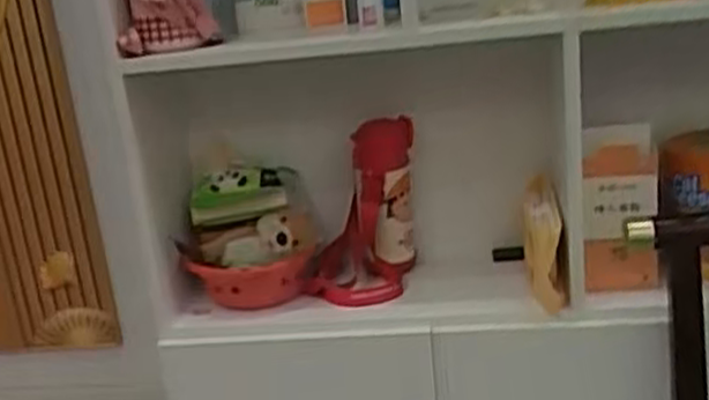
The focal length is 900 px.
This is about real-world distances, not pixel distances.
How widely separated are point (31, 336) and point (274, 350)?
1.82 m

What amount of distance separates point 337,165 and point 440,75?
0.24m

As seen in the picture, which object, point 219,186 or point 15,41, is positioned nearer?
point 219,186

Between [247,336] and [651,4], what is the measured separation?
650 mm

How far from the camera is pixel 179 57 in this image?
1095 mm

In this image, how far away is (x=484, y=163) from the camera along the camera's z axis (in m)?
1.37

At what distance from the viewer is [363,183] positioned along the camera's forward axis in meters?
1.31

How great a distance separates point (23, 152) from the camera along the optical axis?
92.99 inches

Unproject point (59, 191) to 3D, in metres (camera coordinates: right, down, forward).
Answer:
(-0.790, -0.023, 2.392)

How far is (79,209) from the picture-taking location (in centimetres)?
244.7

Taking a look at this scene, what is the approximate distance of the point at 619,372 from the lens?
1.20 metres

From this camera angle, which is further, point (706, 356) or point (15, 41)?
point (15, 41)

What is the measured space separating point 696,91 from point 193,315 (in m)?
0.73

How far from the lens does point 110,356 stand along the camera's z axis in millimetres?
2757

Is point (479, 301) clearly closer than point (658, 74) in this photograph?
No

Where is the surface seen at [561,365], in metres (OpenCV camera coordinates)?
(0.273, 0.218, 1.200)

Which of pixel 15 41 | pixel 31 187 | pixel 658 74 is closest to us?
pixel 658 74

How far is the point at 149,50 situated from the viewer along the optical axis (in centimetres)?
110.4

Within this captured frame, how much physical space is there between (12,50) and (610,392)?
1.63m

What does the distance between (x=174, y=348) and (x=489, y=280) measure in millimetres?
440

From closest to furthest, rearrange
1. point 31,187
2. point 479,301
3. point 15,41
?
1. point 479,301
2. point 15,41
3. point 31,187

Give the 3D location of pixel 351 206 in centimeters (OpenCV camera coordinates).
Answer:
(-0.5, 1.0, 138.1)

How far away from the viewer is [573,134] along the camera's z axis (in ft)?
3.73
